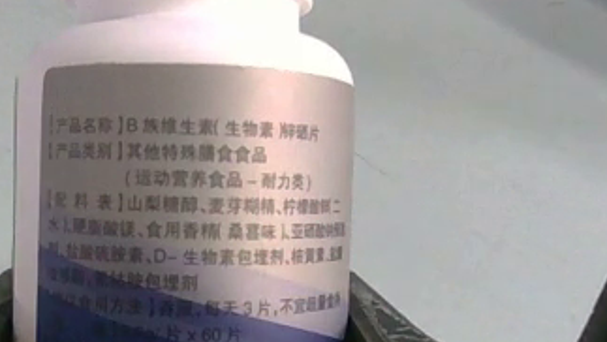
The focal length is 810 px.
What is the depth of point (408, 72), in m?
0.377
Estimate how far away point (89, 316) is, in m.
0.101
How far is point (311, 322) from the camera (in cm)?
10.6
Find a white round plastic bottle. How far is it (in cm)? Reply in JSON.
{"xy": [183, 100], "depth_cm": 9.9}
